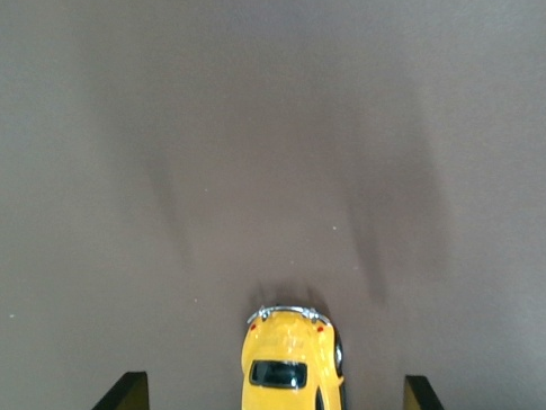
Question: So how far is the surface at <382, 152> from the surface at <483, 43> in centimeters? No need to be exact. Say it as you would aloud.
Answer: six centimetres

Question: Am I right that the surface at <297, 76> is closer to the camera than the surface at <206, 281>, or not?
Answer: yes

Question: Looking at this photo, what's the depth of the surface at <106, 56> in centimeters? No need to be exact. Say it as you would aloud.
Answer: twenty-three centimetres

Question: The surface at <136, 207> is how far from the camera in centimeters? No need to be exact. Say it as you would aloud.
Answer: twenty-three centimetres

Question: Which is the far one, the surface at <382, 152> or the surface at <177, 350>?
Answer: the surface at <177, 350>

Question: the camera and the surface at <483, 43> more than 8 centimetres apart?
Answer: yes

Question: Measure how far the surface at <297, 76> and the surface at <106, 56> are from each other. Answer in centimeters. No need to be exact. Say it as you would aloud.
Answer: ten centimetres

